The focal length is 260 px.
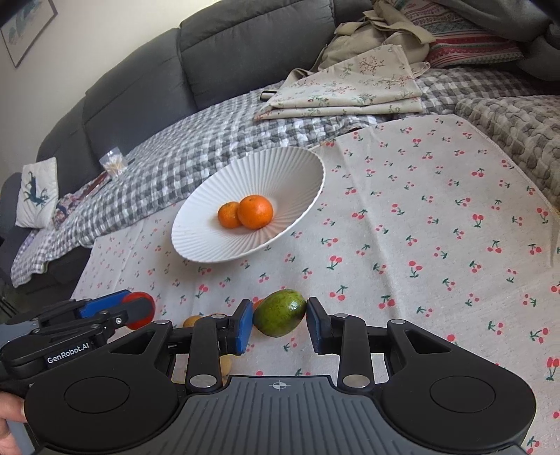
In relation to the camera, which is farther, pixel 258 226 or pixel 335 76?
pixel 335 76

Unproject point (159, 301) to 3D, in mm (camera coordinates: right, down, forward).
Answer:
(-157, 77, 305)

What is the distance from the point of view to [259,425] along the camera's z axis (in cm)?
4.3

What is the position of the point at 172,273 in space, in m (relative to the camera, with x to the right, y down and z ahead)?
(-0.148, 0.044, 0.332)

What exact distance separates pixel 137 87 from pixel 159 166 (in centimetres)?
64.1

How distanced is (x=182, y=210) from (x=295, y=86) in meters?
0.391

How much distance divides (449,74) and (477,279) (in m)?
0.429

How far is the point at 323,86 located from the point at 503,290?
0.496 metres

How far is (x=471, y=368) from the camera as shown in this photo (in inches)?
2.02

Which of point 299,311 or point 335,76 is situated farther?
point 335,76

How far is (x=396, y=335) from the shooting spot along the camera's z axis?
0.077 metres

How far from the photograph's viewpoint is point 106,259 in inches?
17.88

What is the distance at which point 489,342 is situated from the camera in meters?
0.134

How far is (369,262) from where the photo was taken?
0.232 m

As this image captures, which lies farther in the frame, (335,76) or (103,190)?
(103,190)

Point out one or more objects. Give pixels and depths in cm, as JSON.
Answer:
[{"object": "green mango-like fruit", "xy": [278, 310], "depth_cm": 13.0}]

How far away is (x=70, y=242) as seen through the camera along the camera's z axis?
0.572 meters

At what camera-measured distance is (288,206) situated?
0.309 metres
